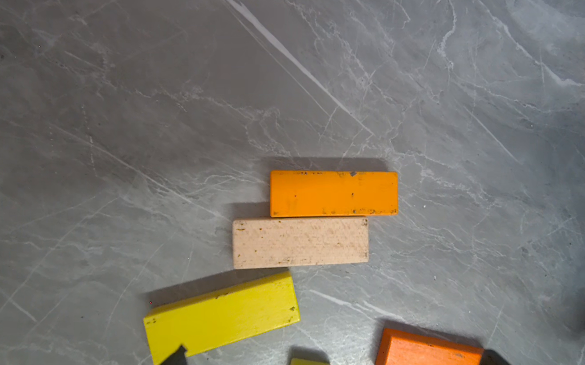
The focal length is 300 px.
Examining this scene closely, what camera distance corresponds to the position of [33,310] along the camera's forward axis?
0.644ft

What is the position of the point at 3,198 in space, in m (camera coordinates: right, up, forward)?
(-0.163, -0.010, 0.198)

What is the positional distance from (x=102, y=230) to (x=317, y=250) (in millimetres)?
132

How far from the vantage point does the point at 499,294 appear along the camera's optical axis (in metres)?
0.214

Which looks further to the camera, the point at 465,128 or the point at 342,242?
the point at 465,128

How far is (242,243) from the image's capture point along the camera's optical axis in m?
0.193

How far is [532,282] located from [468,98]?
0.151 metres

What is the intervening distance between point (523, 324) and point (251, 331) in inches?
8.50

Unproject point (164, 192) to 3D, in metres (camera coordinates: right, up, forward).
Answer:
(-0.080, -0.007, 0.204)

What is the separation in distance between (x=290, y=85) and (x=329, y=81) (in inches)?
1.07

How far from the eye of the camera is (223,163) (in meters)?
0.208

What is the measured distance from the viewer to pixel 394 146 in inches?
8.37

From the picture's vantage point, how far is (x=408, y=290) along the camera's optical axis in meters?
0.210

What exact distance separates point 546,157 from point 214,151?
0.260 meters

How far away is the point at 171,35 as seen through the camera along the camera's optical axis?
0.682 feet

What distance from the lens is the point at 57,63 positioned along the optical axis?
0.203m

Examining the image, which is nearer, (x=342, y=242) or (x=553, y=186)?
(x=342, y=242)

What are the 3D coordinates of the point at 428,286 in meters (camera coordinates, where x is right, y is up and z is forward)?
(0.103, -0.074, 0.211)

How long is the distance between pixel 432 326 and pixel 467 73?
18.5 cm

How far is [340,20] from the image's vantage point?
215mm
